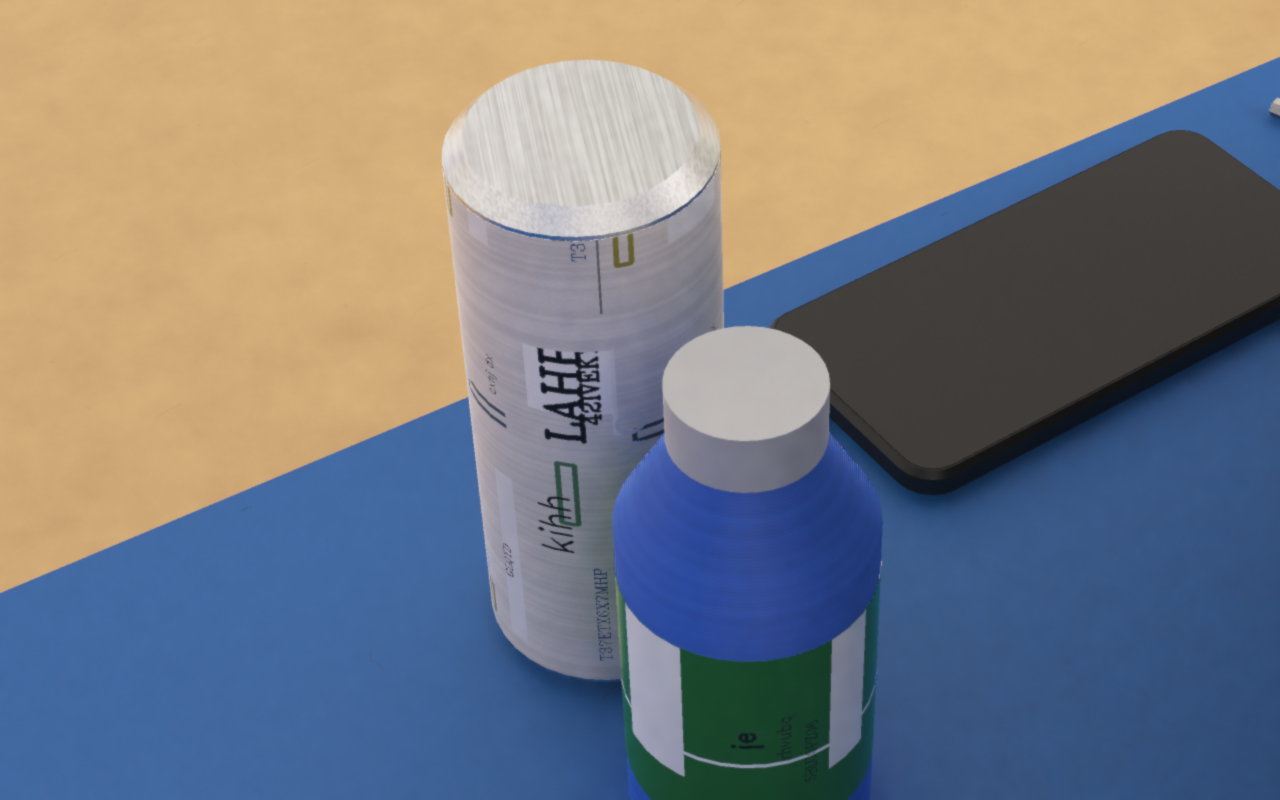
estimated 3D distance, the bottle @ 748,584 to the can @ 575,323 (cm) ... 6
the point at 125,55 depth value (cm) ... 180
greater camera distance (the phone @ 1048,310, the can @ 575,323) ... phone
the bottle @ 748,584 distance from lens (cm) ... 45
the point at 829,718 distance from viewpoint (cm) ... 48
